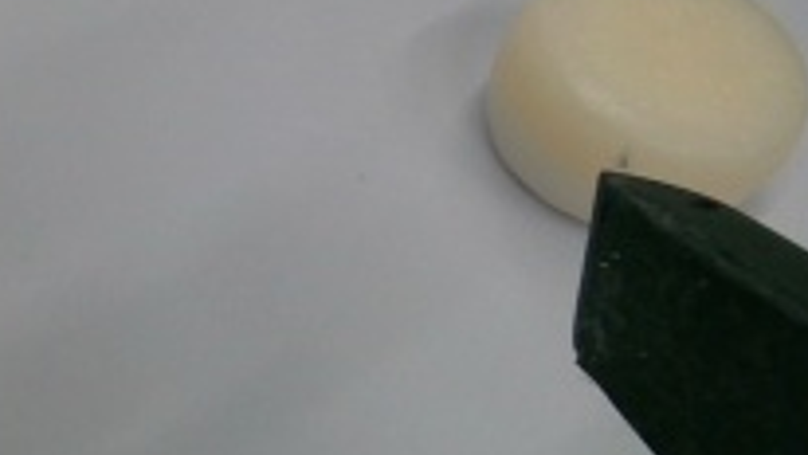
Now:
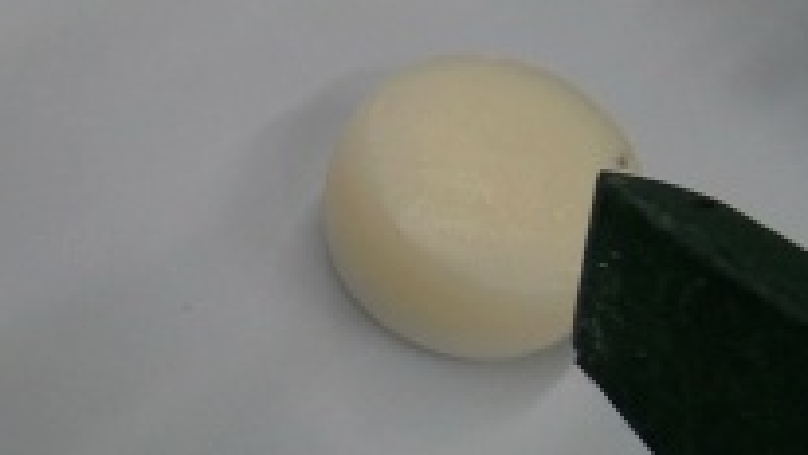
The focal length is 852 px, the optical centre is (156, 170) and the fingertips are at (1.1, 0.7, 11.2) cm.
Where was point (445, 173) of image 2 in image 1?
[612, 62]
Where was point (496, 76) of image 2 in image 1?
out of view
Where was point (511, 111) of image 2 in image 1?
[678, 7]
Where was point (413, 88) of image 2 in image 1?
out of view
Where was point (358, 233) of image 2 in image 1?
[525, 115]
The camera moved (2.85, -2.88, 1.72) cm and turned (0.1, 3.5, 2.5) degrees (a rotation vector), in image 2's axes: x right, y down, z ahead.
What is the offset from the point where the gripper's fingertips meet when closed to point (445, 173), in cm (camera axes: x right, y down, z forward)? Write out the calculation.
In image 1: (612, 62)
Lens distortion: small
Without the rotation = (612, 62) rotated by (-0.1, -3.5, -2.5) degrees = (542, 49)
Disparity in y = 49 − 173 = -124 px
Pixels from centre = 49 − 170 = -121 px
Depth = (focal length × move down − pixels from centre × move ahead) ÷ disparity = (852 × (-2.88) − (-121) × 1.72) ÷ (-124) = (-2453.76 − (-208.12)) ÷ (-124) = -2245.64 ÷ (-124) = 18.1 cm
Right of the camera = (x − centre x) × depth ÷ focal length = (445 − 156) × 18.1 ÷ 852 = 6.1 cm
Down from the camera = (y − centre y) × depth ÷ focal length = (173 − 170) × 18.1 ÷ 852 = 0.1 cm
Offset = (right, down, depth) − fingertips = (6.1, 0.1, 18.1) − (1.1, 0.7, 11.2) = (5.0, -0.6, 6.9) cm
Between the fingers? no
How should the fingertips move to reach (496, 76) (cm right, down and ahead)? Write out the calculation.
In image 1: out of view, so can't triangulate
Estimated depth ≈ 18.9 cm
Right of the camera = (x − centre x) × depth ÷ focal length = (496 − 156) × 18.9 ÷ 852 = 7.5 cm
Down from the camera = (y − centre y) × depth ÷ focal length = (76 − 170) × 18.9 ÷ 852 = -2.1 cm
Offset = (right, down, depth) − fingertips = (7.5, -2.1, 18.9) − (1.1, 0.7, 11.2) = (6.4, -2.8, 7.7) cm
Between the fingers? no
